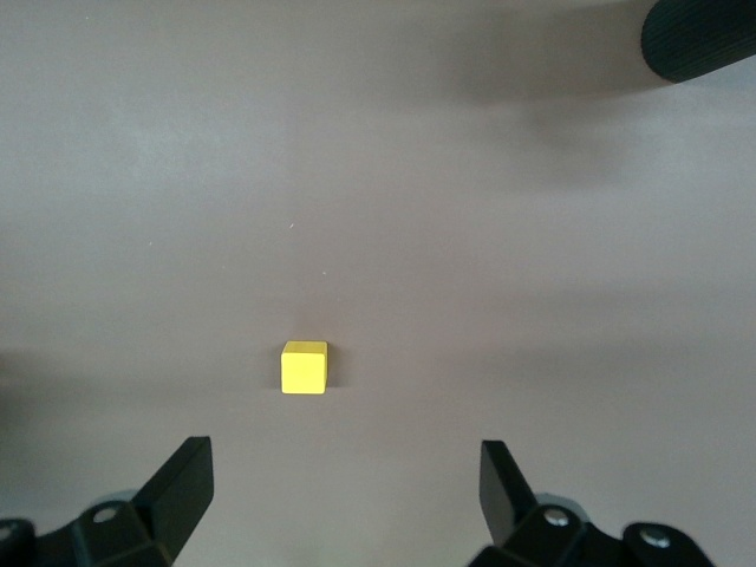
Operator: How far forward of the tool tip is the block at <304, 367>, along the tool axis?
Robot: around 14.0in
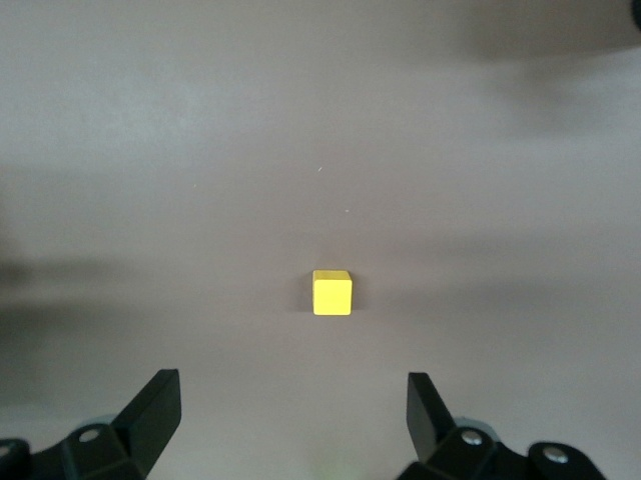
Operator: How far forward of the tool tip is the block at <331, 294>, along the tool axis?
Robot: around 13.7in
